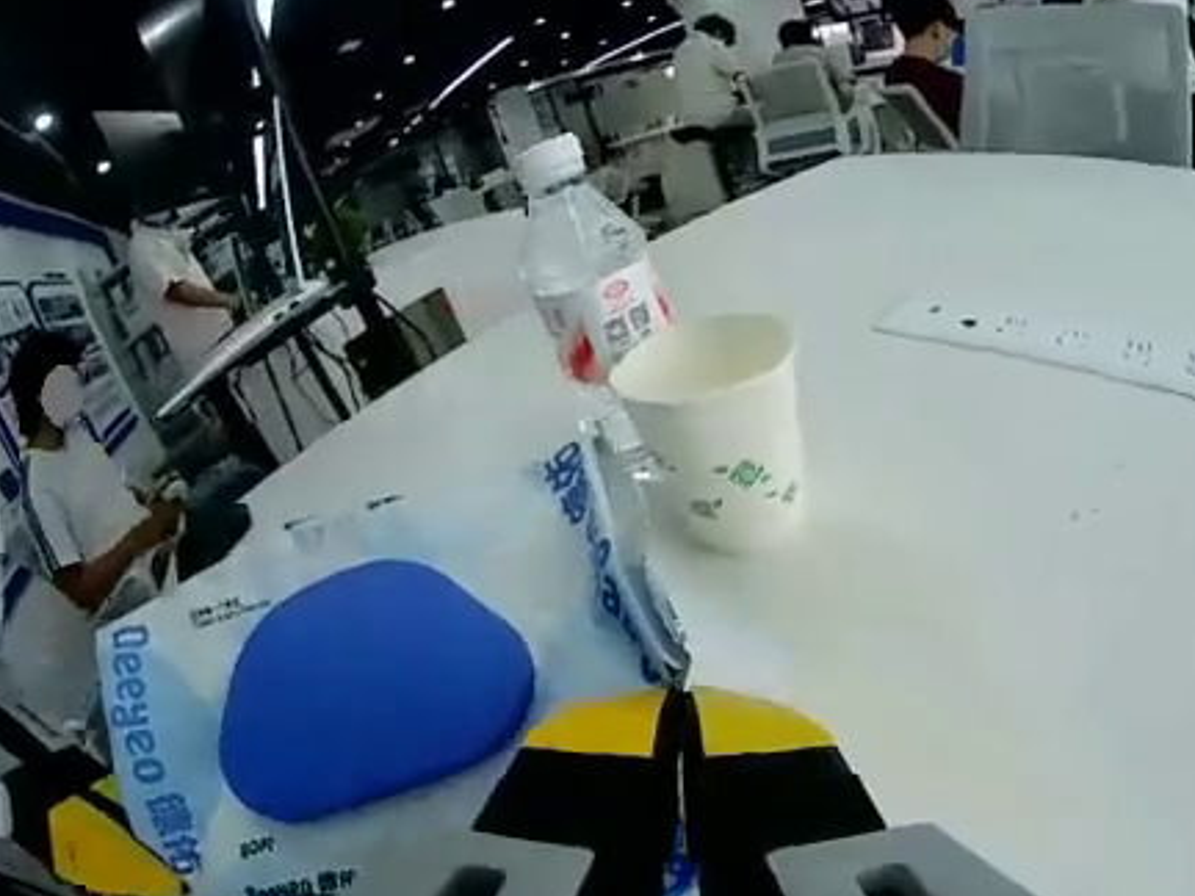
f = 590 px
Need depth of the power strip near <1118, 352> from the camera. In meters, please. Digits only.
0.27
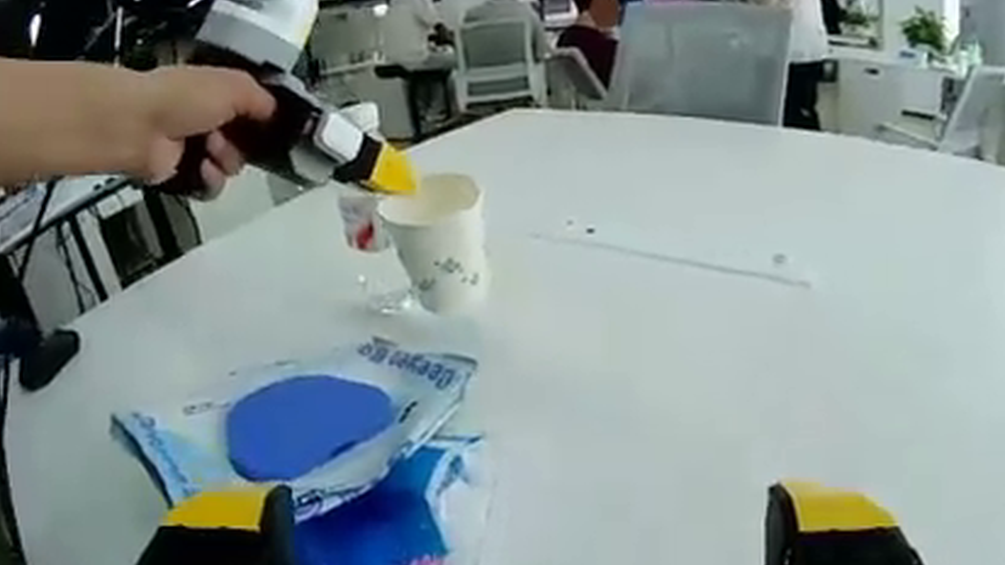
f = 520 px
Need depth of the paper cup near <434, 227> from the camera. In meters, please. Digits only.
0.33
